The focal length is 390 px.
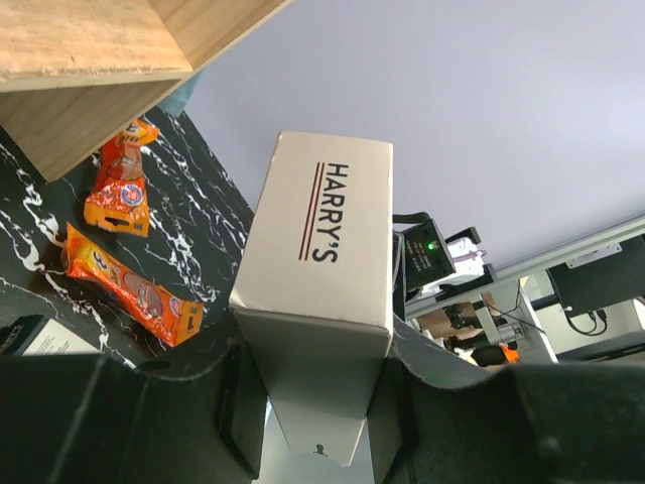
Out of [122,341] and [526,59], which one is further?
[526,59]

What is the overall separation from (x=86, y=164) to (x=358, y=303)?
1.658 feet

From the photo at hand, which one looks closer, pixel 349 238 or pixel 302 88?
pixel 349 238

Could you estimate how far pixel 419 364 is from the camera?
0.079 metres

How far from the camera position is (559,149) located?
0.719 m

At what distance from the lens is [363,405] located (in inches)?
4.48

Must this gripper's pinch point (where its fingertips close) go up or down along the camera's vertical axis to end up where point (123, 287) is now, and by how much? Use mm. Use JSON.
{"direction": "down", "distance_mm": 25}

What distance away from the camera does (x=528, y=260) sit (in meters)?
0.817

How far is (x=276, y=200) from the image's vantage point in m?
0.096

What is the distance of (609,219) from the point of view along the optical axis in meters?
0.766

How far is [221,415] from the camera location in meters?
0.067

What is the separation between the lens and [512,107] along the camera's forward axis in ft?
2.284

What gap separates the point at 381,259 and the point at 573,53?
759 millimetres

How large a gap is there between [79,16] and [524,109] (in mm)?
690

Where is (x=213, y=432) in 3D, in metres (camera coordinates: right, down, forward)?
(-0.019, 0.032, 0.066)

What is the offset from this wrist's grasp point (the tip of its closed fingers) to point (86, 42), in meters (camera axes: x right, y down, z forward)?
(-0.143, -0.143, 0.087)

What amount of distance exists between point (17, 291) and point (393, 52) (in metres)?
0.643

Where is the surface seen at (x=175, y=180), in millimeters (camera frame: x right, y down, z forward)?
(-233, -102, 617)

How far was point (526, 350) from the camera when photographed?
0.969m

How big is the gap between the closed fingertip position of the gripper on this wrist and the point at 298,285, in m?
0.069

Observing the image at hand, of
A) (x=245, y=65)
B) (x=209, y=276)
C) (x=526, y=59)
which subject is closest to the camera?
(x=209, y=276)

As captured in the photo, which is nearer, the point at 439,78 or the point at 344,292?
the point at 344,292

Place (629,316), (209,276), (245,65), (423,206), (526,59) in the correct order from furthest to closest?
(629,316) → (423,206) → (245,65) → (526,59) → (209,276)

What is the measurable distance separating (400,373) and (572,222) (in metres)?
0.855

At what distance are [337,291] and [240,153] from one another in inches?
30.45

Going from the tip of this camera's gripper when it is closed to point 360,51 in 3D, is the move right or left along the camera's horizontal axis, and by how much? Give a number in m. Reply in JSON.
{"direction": "right", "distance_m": 0.066}

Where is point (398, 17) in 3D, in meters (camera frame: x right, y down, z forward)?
(0.126, -0.384, 0.657)
